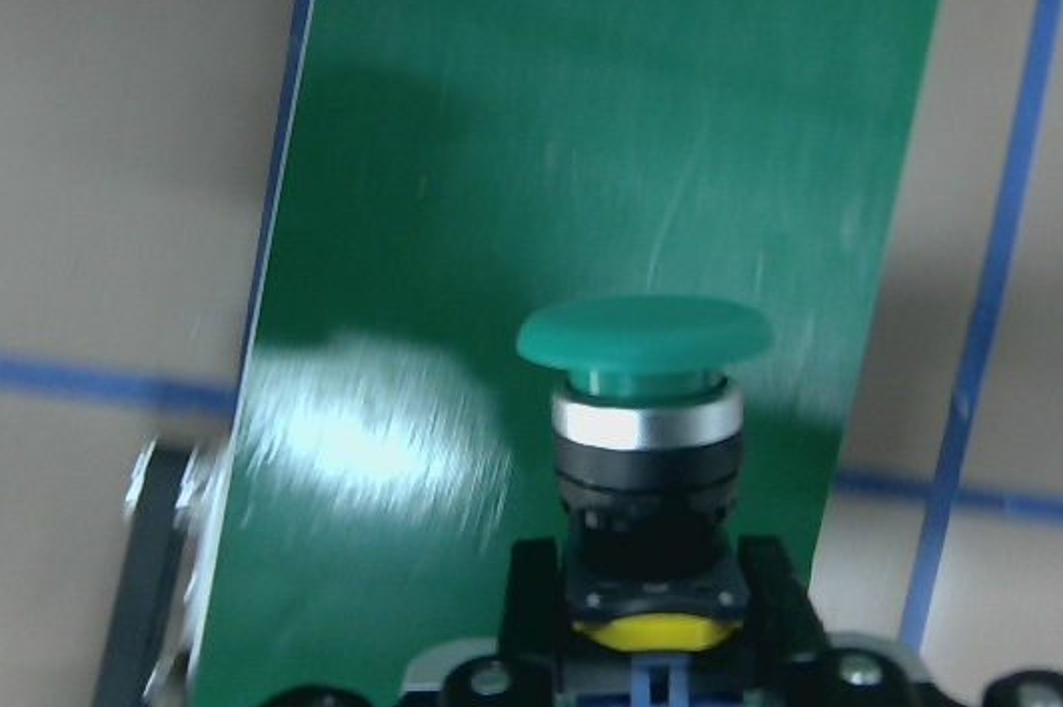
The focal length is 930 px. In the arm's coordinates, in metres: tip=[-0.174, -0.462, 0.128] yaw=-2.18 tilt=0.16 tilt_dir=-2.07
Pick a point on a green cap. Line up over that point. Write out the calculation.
Green cap: pixel (622, 348)
Spot straight below the gripper: (644, 595)
Error right in the image ≈ -0.007 m
Error up in the image ≈ 0.046 m
Image right, in the arm's axes = (cos(yaw), sin(yaw)) = (cos(-2.18), sin(-2.18)) = (-0.572, -0.820)
Image up, in the arm's axes = (-sin(yaw), cos(yaw)) = (0.820, -0.572)
Move = error right · image right + error up · image up = -0.007 · (-0.572, -0.820) + 0.046 · (0.820, -0.572) = (0.042, -0.021) m
New position = tip + move = (-0.174, -0.462) + (0.042, -0.021) = (-0.132, -0.483) m
Length of the move = √(0.042² + (-0.021)²) = 0.047 m
Lined up already (within 0.02 m)? 0.047 ≥ 0.02, so no
